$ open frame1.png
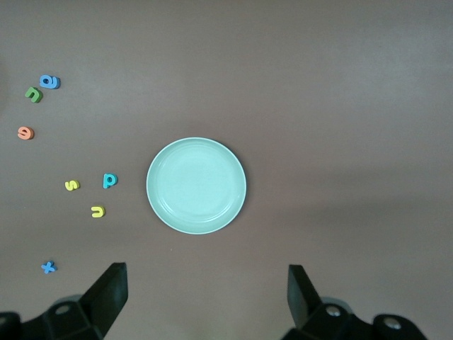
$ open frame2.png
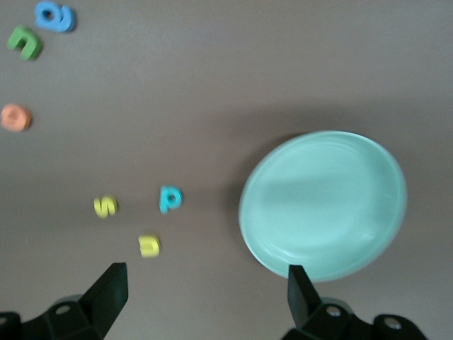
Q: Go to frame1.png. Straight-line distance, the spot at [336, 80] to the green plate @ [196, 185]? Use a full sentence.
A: The distance separating the spot at [336, 80] and the green plate @ [196, 185] is roughly 347 millimeters.
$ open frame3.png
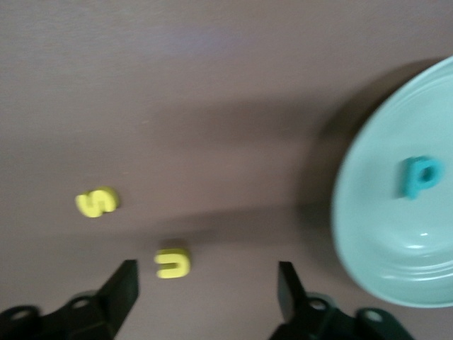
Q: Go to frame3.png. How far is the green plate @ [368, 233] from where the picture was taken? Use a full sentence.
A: Seen from the camera, the green plate @ [368, 233] lies at a depth of 216 millimeters.
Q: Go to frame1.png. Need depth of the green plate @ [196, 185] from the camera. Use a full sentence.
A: The estimated depth of the green plate @ [196, 185] from the camera is 565 millimeters.
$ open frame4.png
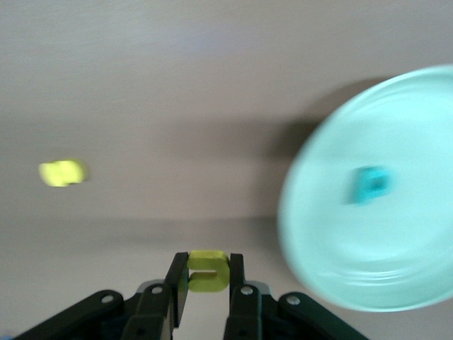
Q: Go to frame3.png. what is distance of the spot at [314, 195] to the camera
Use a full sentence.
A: Measured from the camera, the spot at [314, 195] is 212 millimeters away.
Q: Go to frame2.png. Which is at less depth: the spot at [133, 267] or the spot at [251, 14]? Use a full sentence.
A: In the depth comparison of the spot at [133, 267] and the spot at [251, 14], the closer one is the spot at [251, 14].
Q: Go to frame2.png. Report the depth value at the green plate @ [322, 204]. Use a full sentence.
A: The green plate @ [322, 204] is at a depth of 347 millimeters.
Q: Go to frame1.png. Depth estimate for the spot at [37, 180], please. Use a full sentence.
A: The spot at [37, 180] has a depth from the camera of 575 millimeters.
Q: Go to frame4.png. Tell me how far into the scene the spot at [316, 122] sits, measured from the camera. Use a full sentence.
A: The range from the camera to the spot at [316, 122] is 206 millimeters.
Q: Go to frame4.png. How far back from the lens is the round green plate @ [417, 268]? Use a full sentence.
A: Along the camera's viewing axis, the round green plate @ [417, 268] is 243 millimeters out.
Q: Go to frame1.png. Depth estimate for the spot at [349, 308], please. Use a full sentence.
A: The image puts the spot at [349, 308] at a depth of 615 millimeters.
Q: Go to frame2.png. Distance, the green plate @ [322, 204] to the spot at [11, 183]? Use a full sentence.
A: The spot at [11, 183] lies at a distance from the green plate @ [322, 204] of about 386 millimeters.
